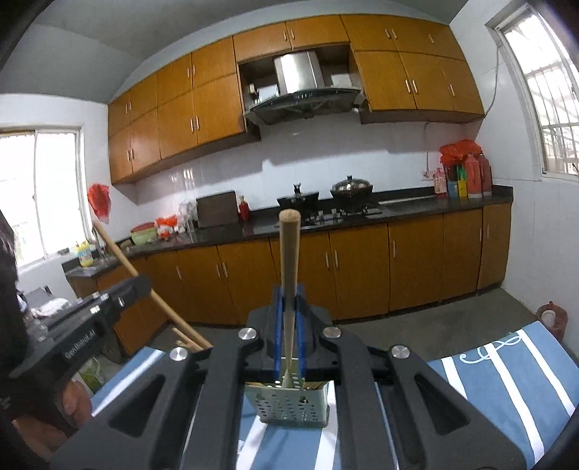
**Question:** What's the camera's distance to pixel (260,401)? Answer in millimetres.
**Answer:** Somewhere near 292 millimetres.

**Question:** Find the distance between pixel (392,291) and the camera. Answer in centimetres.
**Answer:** The depth is 140.8 centimetres.

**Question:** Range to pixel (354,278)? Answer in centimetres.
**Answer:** The camera is 142.3 centimetres from pixel (354,278).

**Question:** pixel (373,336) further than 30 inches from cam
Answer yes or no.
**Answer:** yes

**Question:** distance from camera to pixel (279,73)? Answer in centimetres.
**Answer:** I'd say 140.1 centimetres.

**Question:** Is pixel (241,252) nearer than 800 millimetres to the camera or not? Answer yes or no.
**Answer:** no

